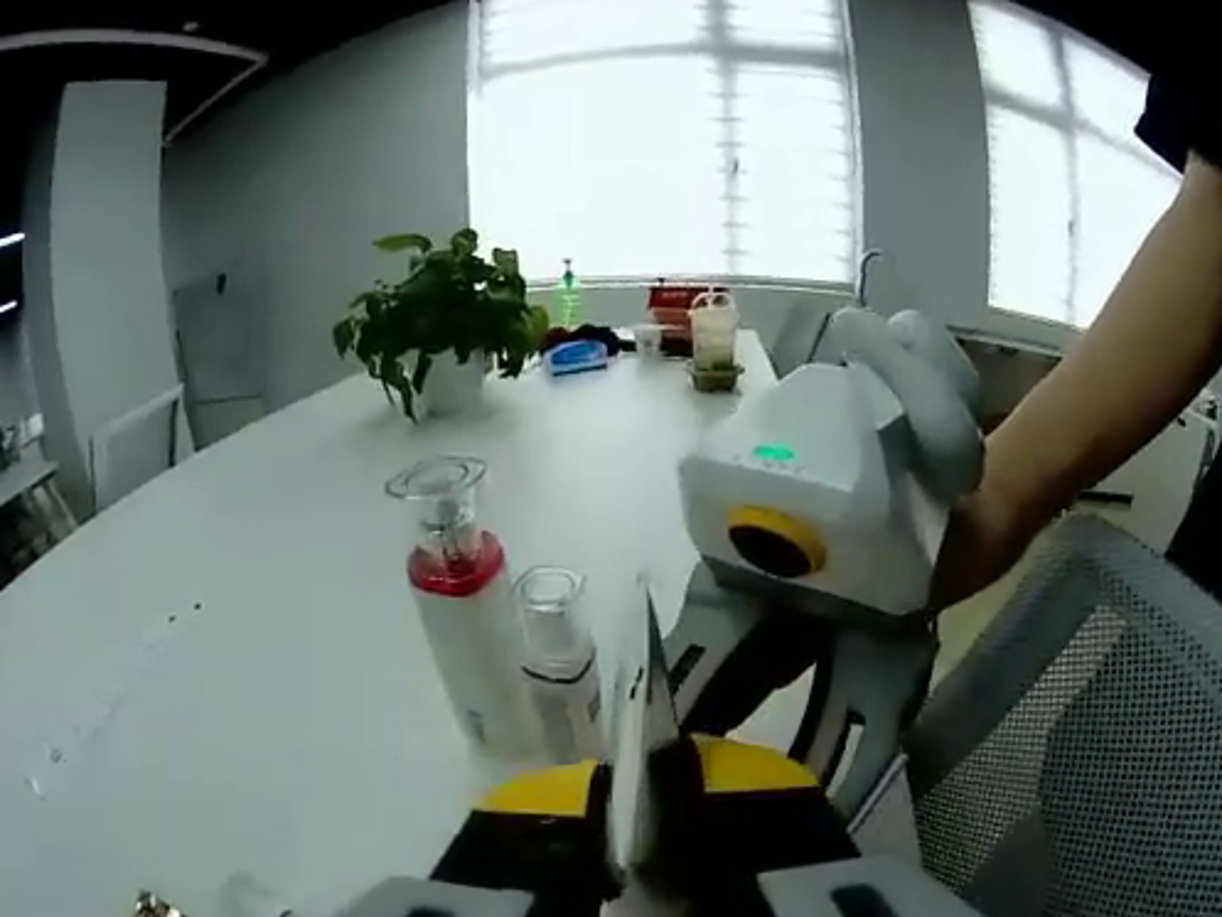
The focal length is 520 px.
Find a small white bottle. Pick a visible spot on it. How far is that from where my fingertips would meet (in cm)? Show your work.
Where the fingertips would meet: at (620, 708), depth ≈ 12.4 cm
Small white bottle: at (556, 642), depth ≈ 20.9 cm
Ahead = object depth − fingertip depth = 20.9 − 12.4 = 8.5 cm
Right of the fingertips ≈ -2.8 cm
Down from the fingertips ≈ 0.5 cm
Distance = √(ahead² + right² + down²) = √(8.5² + (-2.8)² + 0.5²) = 9.0 cm
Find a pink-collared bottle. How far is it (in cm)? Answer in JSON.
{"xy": [458, 576], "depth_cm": 21.0}
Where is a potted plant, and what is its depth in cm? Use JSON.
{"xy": [426, 335], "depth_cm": 76.5}
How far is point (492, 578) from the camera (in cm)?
21.9
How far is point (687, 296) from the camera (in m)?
1.29
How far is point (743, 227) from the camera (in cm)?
203.9
